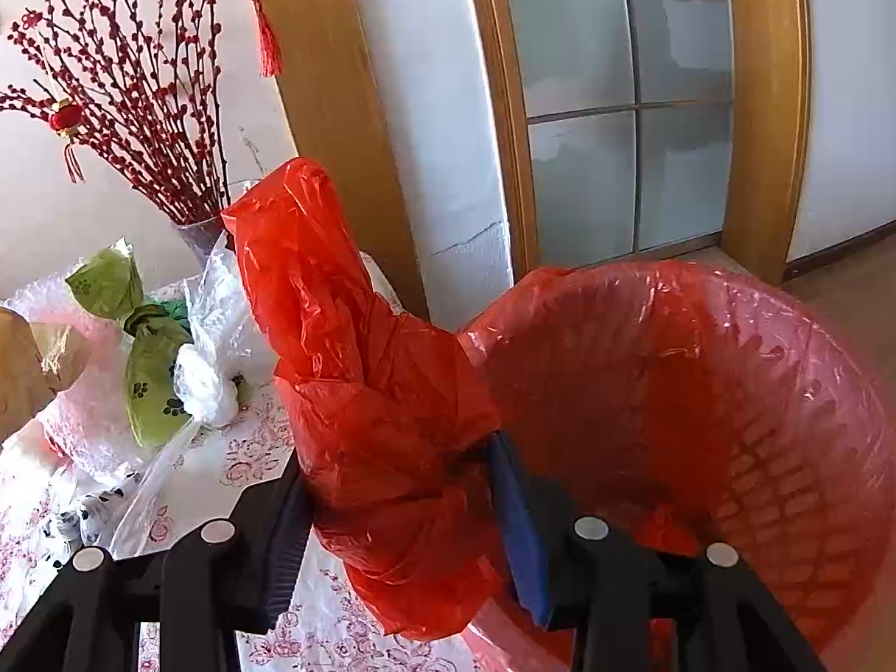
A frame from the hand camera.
Input: To place the green bag located at 105,284 at the red plastic bag located at 388,404, would a person move it down or up in the picture?
Output: down
Input: hey, in this photo is the red plastic bag located at 388,404 on the left or right side of the green bag located at 105,284?
Output: right
Input: Against the green bag located at 105,284, is the red plastic bag located at 388,404 farther from or nearer to the camera? Reply farther or closer.
Output: closer
Input: Can you confirm whether the red plastic bag located at 388,404 is wider than 29 mm? Return a boolean.
Output: True
